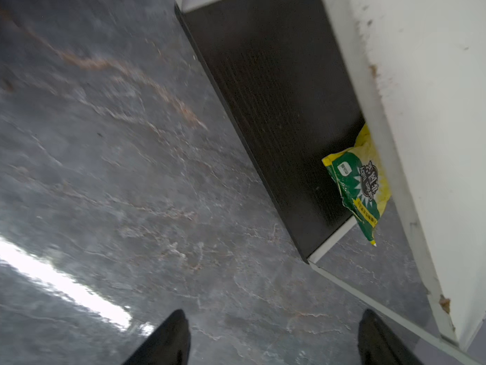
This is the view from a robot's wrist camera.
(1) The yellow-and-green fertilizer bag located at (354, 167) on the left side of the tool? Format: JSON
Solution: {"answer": false}
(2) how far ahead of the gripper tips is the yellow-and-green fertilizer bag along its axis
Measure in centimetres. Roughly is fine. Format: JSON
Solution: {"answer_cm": 19}
